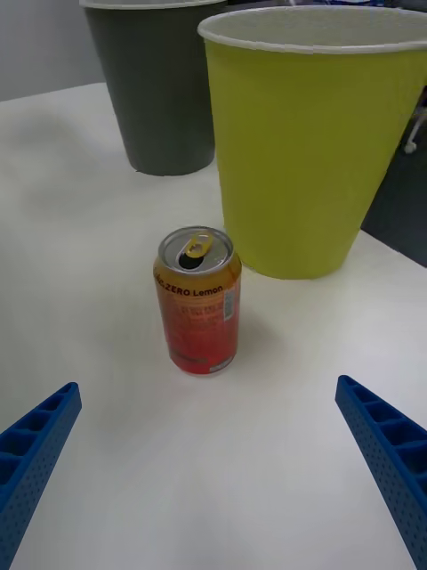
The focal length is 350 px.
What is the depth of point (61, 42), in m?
0.957
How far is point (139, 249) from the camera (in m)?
0.454
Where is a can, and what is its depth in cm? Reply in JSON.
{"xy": [197, 281], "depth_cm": 23.7}
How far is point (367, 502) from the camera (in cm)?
24.2
